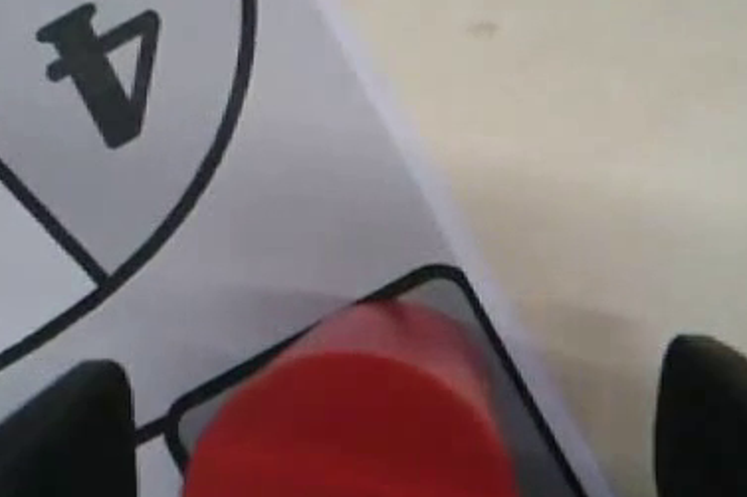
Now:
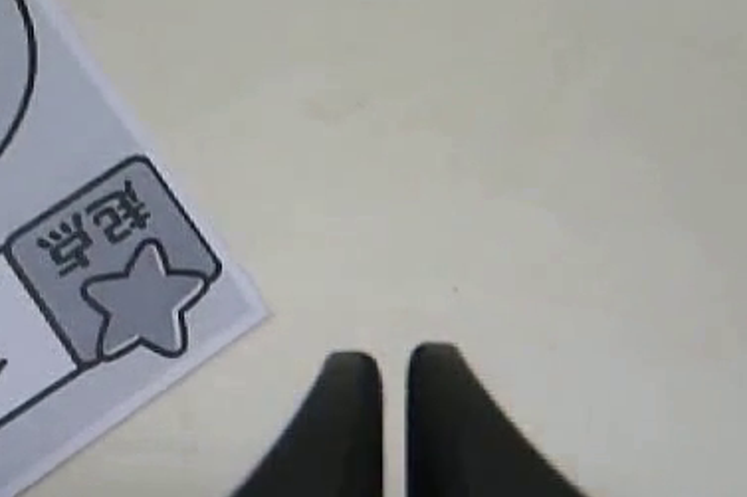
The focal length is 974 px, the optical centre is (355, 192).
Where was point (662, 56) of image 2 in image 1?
out of view
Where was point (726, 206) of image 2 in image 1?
out of view
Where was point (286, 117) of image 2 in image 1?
out of view
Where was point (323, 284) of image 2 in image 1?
out of view
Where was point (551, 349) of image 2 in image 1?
out of view
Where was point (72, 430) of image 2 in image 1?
out of view
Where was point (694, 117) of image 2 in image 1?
out of view
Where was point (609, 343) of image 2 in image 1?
out of view
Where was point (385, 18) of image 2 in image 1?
out of view
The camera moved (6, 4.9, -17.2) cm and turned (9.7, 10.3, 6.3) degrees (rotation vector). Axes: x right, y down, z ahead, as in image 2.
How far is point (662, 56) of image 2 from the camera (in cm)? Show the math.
Same point in image 1: out of view, so can't triangulate
Depth ≈ 33.8 cm
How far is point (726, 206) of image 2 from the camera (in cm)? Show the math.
Same point in image 1: out of view, so can't triangulate
Depth ≈ 32.8 cm
